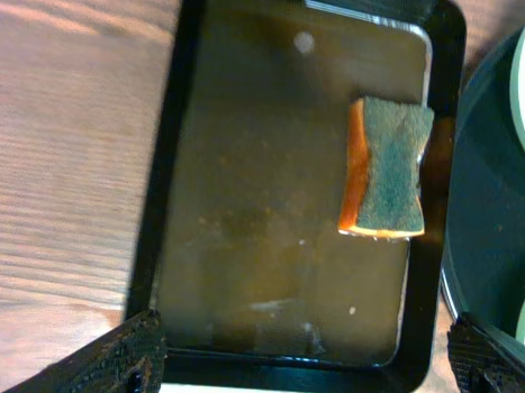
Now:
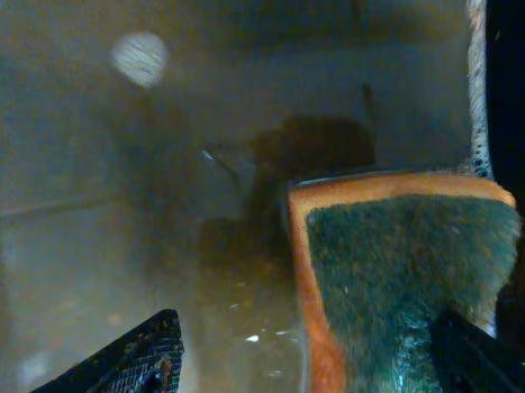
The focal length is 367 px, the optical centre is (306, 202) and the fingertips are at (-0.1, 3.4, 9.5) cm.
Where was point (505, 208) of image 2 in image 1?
[428, 119]
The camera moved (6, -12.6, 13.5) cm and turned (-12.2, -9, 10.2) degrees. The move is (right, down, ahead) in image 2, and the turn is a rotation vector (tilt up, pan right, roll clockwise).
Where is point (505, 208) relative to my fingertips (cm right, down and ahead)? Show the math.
In image 1: (428, 119)
Lens distortion: small
With the camera's turn undone = (428, 119) rotated by (12.2, 9, -10.2) degrees = (483, -8)
Shift in y = -8 - 208 = -216 px
Pixels from centre = -8 - 202 = -210 px
Depth = (focal length * move down - pixels from centre * move ahead) / shift = (367 * (-12.6) - (-210) * 13.5) / (-216) = (-4624.2 - (-2835)) / (-216) = -1789.2 / (-216) = 8.3 cm
Right of the camera = (x - centre x) * depth / focal length = (505 - 306) * 8.3 / 367 = 4.5 cm
Down from the camera = (y - centre y) * depth / focal length = (208 - 202) * 8.3 / 367 = 0.1 cm
From the fingertips = (right, down, depth) - fingertips = (4.5, 0.1, 8.3) - (-0.1, 3.4, 9.5) = (4.6, -3.3, -1.2) cm
If I closed now, would that point be between the fingertips? no
